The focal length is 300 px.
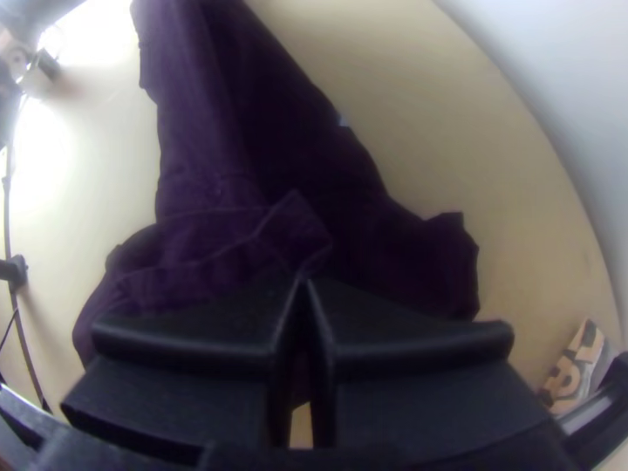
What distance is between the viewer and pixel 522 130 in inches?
11.80

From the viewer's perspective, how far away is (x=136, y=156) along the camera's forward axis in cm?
29.1

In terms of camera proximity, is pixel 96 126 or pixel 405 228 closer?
pixel 405 228

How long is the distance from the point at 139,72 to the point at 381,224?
36.5cm

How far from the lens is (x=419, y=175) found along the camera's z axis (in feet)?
0.94

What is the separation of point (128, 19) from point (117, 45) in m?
0.07

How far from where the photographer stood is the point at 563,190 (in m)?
0.28

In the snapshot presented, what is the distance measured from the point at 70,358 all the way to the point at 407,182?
1.413 ft

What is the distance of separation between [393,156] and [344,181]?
2.95 inches

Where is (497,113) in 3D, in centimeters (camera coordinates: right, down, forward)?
(23.4, -14.6, 30.4)

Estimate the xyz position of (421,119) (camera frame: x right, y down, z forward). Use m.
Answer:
(0.121, -0.125, 0.299)

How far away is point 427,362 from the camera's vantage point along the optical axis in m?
0.04

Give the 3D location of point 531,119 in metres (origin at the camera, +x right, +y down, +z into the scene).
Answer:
(0.298, -0.145, 0.304)

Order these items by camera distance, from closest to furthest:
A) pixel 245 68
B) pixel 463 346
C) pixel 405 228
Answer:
pixel 463 346
pixel 405 228
pixel 245 68

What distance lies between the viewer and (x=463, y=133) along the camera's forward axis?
29.7cm

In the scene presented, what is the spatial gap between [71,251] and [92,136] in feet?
0.50

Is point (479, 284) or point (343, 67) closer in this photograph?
point (479, 284)

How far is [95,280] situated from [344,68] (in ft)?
1.24

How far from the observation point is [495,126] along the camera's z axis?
30.0 cm

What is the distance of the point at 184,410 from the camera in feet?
0.11

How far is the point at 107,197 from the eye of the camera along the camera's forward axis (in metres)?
0.28

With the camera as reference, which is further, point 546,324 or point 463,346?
point 546,324

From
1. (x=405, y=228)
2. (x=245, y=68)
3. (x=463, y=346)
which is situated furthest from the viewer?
(x=245, y=68)
